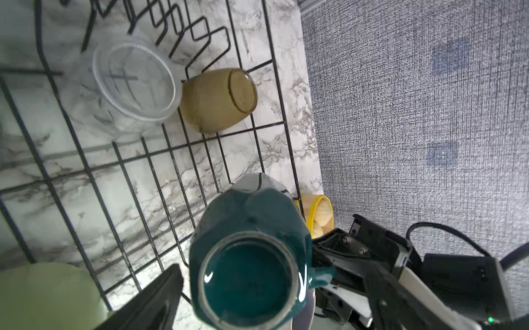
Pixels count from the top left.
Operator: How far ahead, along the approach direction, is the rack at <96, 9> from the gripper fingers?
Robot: Around 17.4 centimeters.
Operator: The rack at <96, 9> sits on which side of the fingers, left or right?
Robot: Left.
